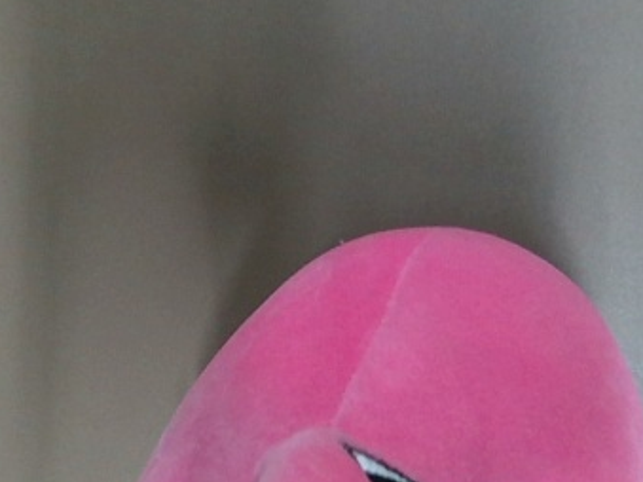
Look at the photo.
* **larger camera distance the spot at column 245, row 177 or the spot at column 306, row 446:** the spot at column 245, row 177
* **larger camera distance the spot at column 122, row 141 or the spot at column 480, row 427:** the spot at column 122, row 141
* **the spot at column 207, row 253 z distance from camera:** 303 mm
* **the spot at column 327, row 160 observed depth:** 292 mm
